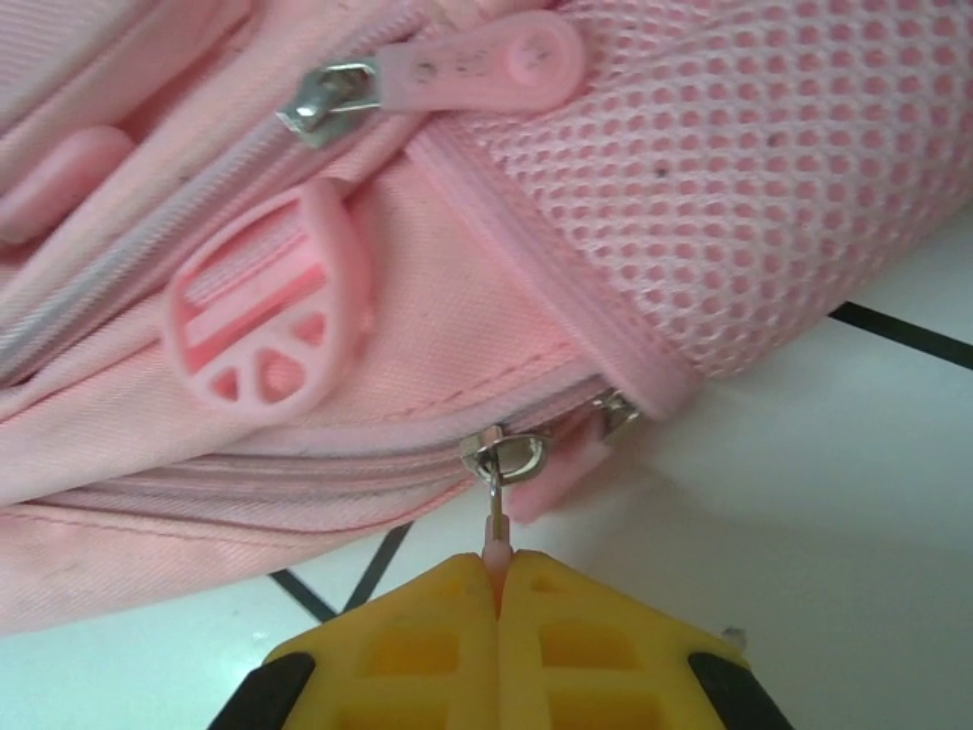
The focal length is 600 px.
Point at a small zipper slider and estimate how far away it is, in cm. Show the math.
Pixel: (522, 61)
Edge pixels: (294, 98), (584, 53)
Span in pixels = sqrt((584 - 294)**2 + (98 - 53)**2) = 293 px
Actual span ~ 4.3 cm
Depth = focal length * actual span / span in pixels = 600 * 4.3 / 293 = 8.8 cm
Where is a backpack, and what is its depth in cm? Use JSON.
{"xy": [350, 262], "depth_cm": 8.9}
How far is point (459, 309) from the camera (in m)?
0.091
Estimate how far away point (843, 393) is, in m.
0.102
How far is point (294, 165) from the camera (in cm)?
9.4
